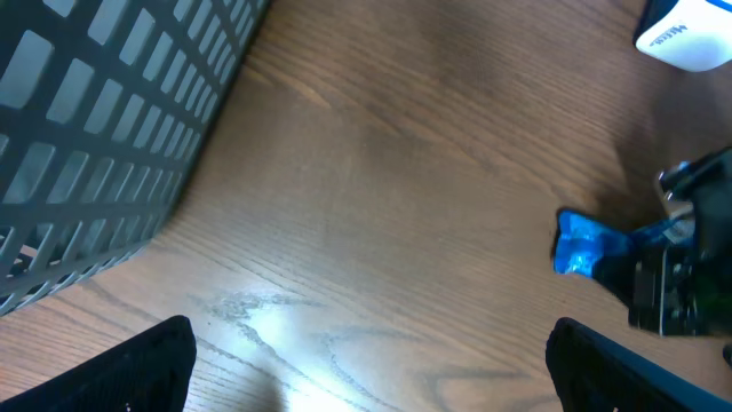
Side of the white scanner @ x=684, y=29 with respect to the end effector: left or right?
right
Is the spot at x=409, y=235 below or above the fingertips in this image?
above
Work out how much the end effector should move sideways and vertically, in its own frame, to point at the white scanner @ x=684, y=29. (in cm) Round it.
right 30 centimeters; up 7 centimeters
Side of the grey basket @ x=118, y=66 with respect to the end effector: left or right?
left
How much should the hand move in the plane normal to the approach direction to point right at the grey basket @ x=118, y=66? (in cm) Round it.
left 12 centimeters; up 5 centimeters
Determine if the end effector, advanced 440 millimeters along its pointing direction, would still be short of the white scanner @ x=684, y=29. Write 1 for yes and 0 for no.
0
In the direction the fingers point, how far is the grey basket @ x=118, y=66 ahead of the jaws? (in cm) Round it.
12 centimeters
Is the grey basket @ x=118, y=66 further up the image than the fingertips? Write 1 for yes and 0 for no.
1
